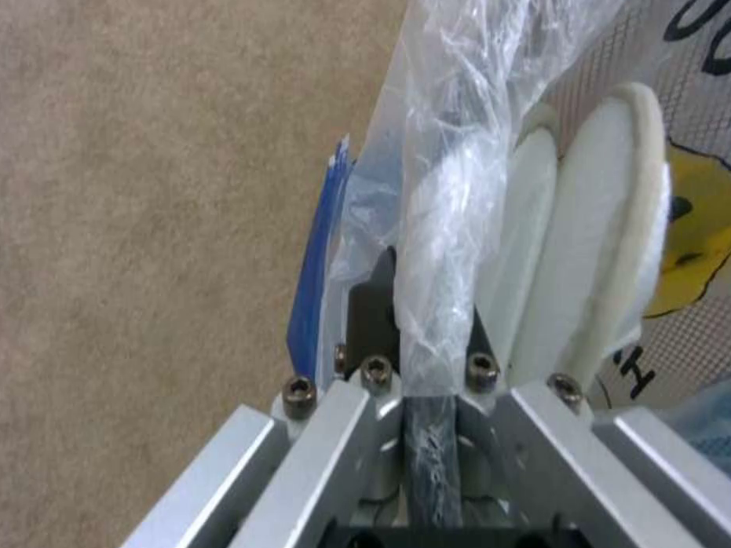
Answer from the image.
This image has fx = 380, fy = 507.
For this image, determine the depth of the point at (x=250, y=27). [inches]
20.2 inches
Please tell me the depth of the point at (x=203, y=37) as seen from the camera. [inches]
19.3 inches
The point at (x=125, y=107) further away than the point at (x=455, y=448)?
Yes
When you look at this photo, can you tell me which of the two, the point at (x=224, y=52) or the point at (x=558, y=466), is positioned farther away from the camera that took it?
The point at (x=224, y=52)
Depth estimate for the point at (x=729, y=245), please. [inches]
6.9 inches
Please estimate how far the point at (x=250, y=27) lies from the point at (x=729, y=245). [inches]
20.5 inches
